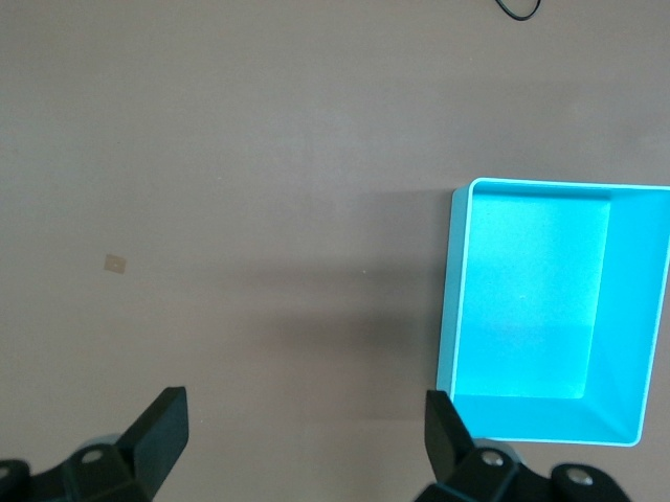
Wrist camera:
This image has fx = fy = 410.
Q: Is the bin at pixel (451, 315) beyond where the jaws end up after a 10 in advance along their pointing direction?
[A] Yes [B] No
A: A
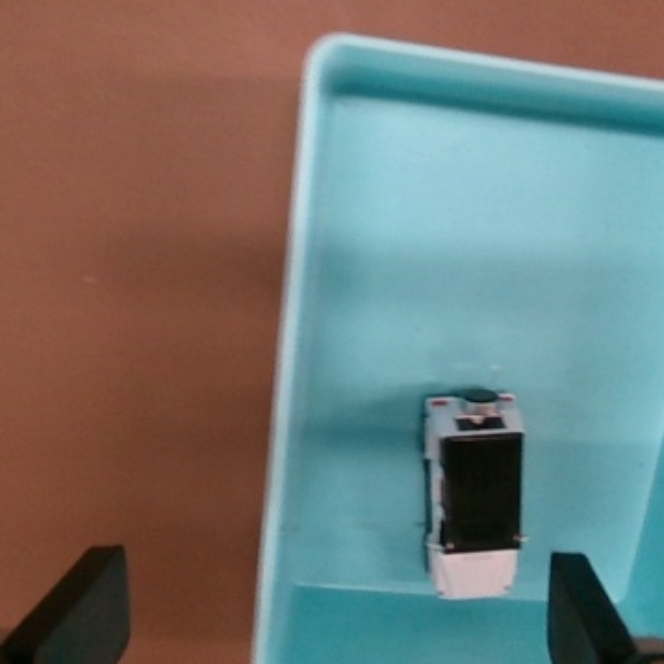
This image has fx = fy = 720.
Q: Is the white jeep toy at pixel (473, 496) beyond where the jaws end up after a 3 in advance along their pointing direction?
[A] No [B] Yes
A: B
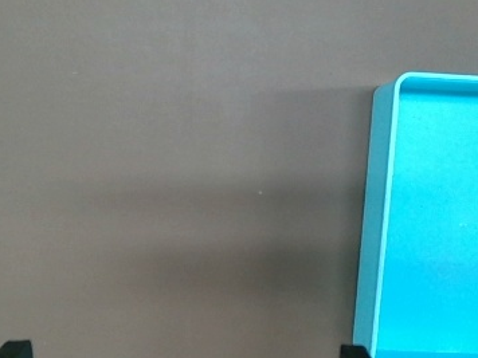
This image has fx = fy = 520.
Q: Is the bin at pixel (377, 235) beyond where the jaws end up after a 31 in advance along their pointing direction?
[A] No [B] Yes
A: A
